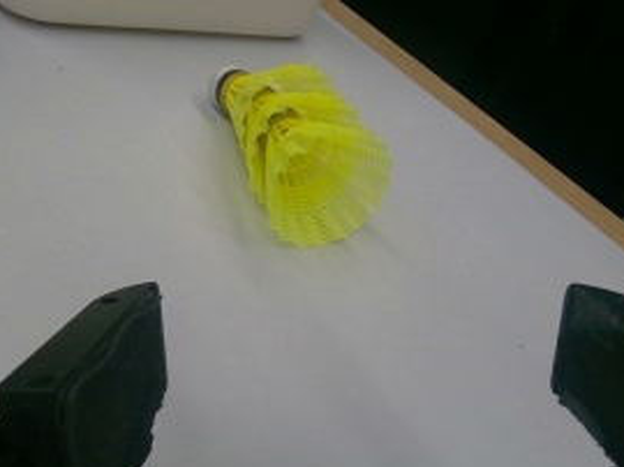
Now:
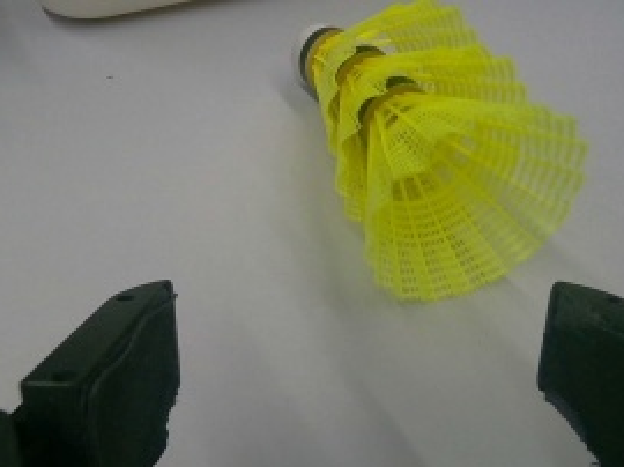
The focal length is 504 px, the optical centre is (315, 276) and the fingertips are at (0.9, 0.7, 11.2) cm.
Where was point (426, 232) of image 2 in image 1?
[298, 206]
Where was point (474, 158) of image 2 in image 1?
[331, 163]
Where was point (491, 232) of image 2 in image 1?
[337, 210]
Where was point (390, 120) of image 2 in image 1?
[283, 130]
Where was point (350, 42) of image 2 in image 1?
[257, 82]
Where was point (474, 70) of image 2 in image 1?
[334, 111]
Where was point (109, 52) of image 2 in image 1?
[58, 49]
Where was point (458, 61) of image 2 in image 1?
[325, 104]
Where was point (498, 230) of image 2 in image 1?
[341, 209]
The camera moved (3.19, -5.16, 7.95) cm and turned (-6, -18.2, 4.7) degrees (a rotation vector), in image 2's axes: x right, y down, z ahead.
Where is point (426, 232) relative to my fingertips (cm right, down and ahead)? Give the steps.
Match in image 1: (298, 206)
Lens distortion: small
Corrected for the turn = (298, 206) rotated by (6, 18.2, -4.7) degrees = (455, 142)
Parallax in y = 142 - 232 = -90 px
Pixels from centre = 142 - 276 = -134 px
Depth = (focal length * move down - pixels from centre * move ahead) / parallax = (504 * (-5.16) - (-134) * 7.95) / (-90) = (-2600.64 - (-1065.3)) / (-90) = -1535.34 / (-90) = 17.1 cm
Right of the camera = (x - centre x) * depth / focal length = (426 - 315) * 17.1 / 504 = 3.8 cm
Down from the camera = (y - centre y) * depth / focal length = (232 - 276) * 17.1 / 504 = -1.5 cm
Offset = (right, down, depth) - fingertips = (3.8, -1.5, 17.1) - (0.9, 0.7, 11.2) = (2.9, -2.2, 5.9) cm
Would the fingertips close on that exact spot? no
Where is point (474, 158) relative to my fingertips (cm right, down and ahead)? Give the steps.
Match in image 1: (331, 163)
Lens distortion: small
Corrected for the turn = (331, 163) rotated by (6, 18.2, -4.7) degrees = (489, 89)
Parallax in y = 89 - 158 = -69 px
Pixels from centre = 89 - 276 = -187 px
Depth = (focal length * move down - pixels from centre * move ahead) / parallax = (504 * (-5.16) - (-187) * 7.95) / (-69) = (-2600.64 - (-1486.65)) / (-69) = -1113.99 / (-69) = 16.1 cm
Right of the camera = (x - centre x) * depth / focal length = (474 - 315) * 16.1 / 504 = 5.1 cm
Down from the camera = (y - centre y) * depth / focal length = (158 - 276) * 16.1 / 504 = -3.8 cm
Offset = (right, down, depth) - fingertips = (5.1, -3.8, 16.1) - (0.9, 0.7, 11.2) = (4.2, -4.5, 4.9) cm
Would the fingertips close on that exact spot? no
